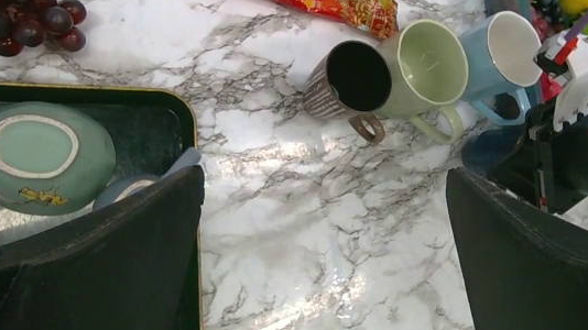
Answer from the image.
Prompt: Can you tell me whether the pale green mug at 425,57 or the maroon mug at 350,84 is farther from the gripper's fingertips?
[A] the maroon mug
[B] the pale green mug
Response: B

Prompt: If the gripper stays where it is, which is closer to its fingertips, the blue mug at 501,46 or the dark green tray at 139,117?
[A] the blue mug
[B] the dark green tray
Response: B

